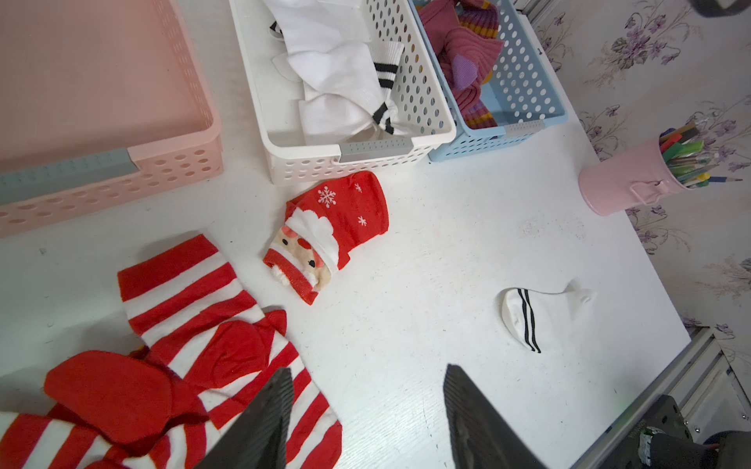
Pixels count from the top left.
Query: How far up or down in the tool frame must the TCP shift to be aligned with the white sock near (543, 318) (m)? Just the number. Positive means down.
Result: 0.182
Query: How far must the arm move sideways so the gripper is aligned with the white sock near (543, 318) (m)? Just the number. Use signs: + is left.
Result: -0.245
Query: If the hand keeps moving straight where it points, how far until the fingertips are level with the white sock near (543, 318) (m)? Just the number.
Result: 0.217
